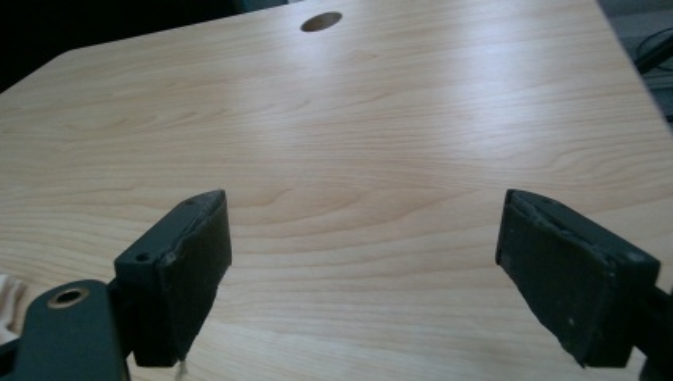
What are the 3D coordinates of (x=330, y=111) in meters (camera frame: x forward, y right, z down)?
(0.263, -0.004, -0.060)

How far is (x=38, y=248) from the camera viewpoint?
24.6 centimetres

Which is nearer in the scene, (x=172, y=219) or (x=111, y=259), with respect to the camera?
(x=172, y=219)

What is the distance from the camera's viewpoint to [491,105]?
0.719 feet

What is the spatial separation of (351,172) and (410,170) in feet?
0.117

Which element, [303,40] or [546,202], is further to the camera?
[303,40]

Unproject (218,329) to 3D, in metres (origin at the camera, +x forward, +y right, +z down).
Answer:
(0.164, -0.056, 0.066)

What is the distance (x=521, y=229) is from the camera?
83 millimetres

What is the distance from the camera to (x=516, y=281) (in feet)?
0.284

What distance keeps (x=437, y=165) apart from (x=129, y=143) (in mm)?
279

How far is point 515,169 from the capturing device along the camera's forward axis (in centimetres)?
18.1

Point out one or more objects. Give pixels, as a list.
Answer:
- sock [8, 300]

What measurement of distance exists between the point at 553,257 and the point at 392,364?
3.32 inches

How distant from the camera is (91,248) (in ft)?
0.757

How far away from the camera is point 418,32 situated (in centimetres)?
31.5

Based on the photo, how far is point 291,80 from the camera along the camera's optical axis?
1.039 ft

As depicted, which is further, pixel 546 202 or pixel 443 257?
pixel 443 257

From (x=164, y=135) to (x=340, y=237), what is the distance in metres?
0.217
